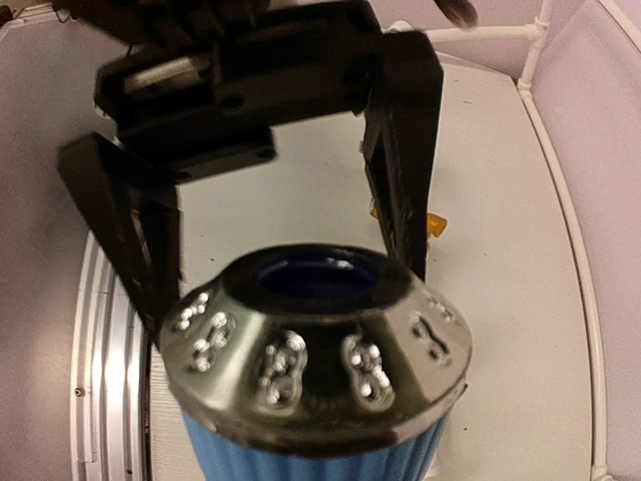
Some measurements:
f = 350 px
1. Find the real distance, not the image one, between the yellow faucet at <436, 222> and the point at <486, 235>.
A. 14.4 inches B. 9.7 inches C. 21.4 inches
B.
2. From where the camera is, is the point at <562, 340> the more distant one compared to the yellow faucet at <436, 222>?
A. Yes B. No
A.
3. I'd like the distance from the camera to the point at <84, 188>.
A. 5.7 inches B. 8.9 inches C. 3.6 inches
C.
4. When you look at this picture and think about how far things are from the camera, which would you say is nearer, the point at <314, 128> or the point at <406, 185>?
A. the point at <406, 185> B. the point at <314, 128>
A.
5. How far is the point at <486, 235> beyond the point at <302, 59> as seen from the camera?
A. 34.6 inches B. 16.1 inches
B.
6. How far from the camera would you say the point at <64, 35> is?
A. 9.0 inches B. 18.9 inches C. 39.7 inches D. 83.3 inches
B.
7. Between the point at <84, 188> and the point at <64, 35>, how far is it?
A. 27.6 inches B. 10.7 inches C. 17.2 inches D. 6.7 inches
A.
